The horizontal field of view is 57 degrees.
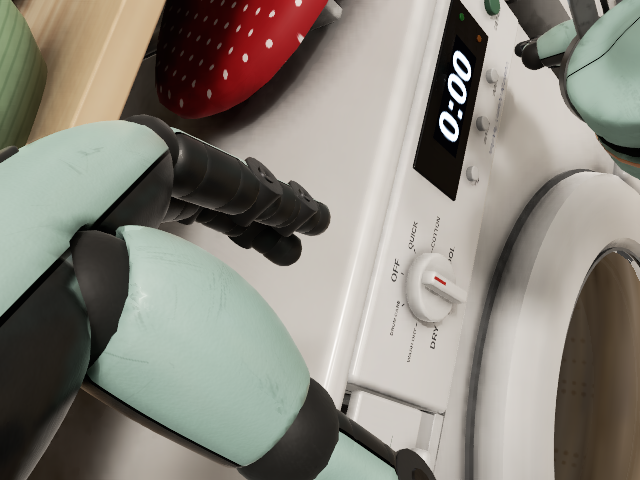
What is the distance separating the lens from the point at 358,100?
17.02 inches

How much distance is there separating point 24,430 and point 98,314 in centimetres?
1.7

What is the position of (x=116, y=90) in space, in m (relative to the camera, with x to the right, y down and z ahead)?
(-0.102, -0.075, 0.295)

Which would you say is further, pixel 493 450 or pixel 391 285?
pixel 493 450

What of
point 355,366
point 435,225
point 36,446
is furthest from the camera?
point 435,225

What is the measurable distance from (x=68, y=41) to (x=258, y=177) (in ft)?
0.828

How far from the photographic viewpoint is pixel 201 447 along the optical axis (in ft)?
0.279

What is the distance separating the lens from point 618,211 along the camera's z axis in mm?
600

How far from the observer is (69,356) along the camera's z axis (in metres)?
0.067

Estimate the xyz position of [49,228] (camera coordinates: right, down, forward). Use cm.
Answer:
(-3.3, -0.1, 7.3)

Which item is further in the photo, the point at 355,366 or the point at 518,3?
the point at 518,3

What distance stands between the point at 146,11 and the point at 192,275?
270 millimetres

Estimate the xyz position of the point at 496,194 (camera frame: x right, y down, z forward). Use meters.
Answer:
(0.151, -0.039, 0.503)

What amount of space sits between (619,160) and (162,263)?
0.264 m

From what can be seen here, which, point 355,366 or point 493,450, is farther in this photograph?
point 493,450

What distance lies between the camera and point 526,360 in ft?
1.493

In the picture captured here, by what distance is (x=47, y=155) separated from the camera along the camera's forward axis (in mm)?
86

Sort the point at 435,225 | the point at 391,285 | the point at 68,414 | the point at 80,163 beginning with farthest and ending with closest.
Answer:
the point at 68,414 > the point at 435,225 > the point at 391,285 > the point at 80,163

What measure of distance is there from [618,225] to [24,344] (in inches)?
25.03

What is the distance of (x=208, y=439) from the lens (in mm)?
83

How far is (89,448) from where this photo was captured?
1.632 feet

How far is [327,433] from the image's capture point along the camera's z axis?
3.63 inches
